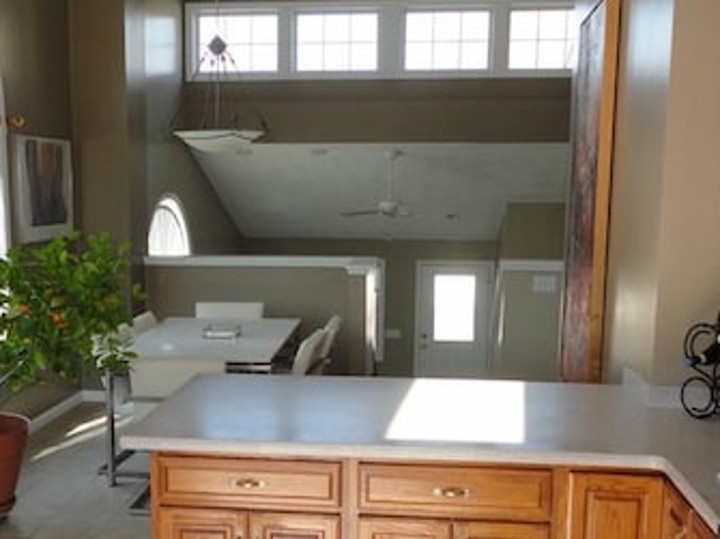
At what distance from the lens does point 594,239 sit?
3995mm

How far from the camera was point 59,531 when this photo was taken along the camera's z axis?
435 cm

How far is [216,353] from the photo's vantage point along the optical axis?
520 centimetres

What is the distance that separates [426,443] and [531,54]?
7.43 meters

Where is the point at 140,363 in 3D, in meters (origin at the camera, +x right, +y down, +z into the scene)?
(-1.13, 0.49, 4.91)

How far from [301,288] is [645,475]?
16.1 feet

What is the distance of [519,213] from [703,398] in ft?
25.2

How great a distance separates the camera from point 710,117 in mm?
3189

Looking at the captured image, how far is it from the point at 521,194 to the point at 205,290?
14.3 feet

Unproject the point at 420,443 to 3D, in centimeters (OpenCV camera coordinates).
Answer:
(17, 49, 267)

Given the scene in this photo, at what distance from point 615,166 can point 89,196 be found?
176 inches

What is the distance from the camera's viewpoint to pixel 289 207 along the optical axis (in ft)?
37.0

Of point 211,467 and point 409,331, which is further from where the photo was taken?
point 409,331

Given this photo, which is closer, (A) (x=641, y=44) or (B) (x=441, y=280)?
(A) (x=641, y=44)

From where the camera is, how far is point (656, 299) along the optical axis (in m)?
3.26

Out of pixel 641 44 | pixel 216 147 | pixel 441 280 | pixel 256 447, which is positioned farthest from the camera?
pixel 441 280

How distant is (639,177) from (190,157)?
22.3 ft

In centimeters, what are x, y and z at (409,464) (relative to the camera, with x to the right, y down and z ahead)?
(14, 55, 269)

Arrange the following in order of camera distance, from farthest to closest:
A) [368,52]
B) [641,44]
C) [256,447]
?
[368,52] > [641,44] > [256,447]

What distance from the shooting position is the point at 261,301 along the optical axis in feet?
24.2

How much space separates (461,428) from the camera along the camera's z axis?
2.85 m

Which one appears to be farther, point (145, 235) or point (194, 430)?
point (145, 235)

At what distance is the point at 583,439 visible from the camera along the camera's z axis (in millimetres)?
2790
